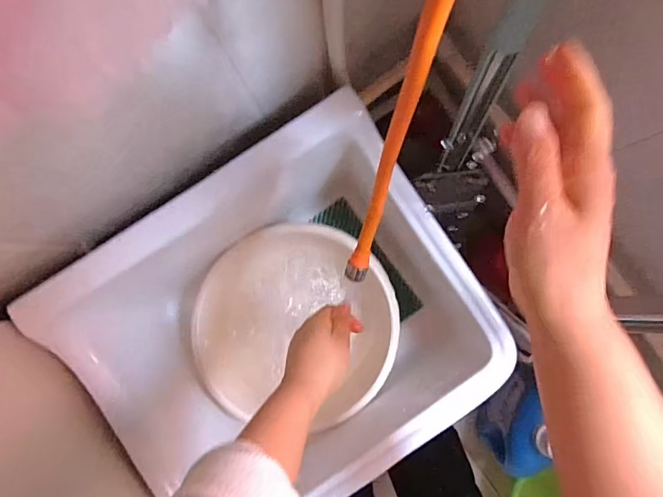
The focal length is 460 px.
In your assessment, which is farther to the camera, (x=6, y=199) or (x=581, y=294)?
(x=6, y=199)

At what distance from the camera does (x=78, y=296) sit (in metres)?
0.584

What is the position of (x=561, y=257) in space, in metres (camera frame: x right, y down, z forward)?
(0.114, 0.004, 0.220)

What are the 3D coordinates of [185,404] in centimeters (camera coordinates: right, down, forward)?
(-21.0, 22.5, 69.8)

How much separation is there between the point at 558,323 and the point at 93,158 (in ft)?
1.530

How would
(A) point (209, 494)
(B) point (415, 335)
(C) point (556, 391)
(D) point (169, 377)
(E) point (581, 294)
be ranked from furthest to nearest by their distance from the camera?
(B) point (415, 335), (D) point (169, 377), (A) point (209, 494), (C) point (556, 391), (E) point (581, 294)

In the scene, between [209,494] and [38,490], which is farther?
[38,490]

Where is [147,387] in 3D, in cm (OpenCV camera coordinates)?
(-25.1, 19.0, 66.2)

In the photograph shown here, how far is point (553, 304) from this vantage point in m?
0.228

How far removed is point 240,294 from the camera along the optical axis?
0.824 meters

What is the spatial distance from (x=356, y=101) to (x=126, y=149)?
0.907 ft

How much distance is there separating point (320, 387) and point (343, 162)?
35.2 cm

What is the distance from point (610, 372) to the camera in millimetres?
232

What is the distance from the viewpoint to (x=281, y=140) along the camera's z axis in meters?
0.570

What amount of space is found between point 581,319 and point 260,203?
0.493 m

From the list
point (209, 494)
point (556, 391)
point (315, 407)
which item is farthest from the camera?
point (315, 407)

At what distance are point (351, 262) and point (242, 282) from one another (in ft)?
1.220

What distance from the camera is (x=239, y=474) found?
325 mm

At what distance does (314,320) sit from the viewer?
1.561 ft

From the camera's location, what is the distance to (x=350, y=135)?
1.941ft

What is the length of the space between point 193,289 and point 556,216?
0.597 m

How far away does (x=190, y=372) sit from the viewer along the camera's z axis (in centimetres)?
72.1

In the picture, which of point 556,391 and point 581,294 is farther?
point 556,391
